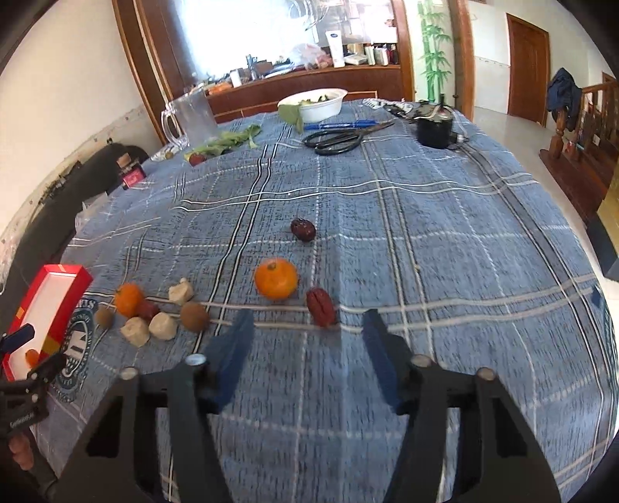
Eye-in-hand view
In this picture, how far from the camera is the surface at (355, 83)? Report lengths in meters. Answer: 0.705 meters.
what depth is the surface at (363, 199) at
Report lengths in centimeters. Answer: 23.7 centimeters.
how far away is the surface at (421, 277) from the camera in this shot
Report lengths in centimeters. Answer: 16.3 centimeters.
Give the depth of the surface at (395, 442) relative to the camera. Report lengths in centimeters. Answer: 9.4 centimeters.
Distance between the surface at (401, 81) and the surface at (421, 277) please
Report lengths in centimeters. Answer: 86.0 centimeters.
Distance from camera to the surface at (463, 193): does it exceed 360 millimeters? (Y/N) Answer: N.
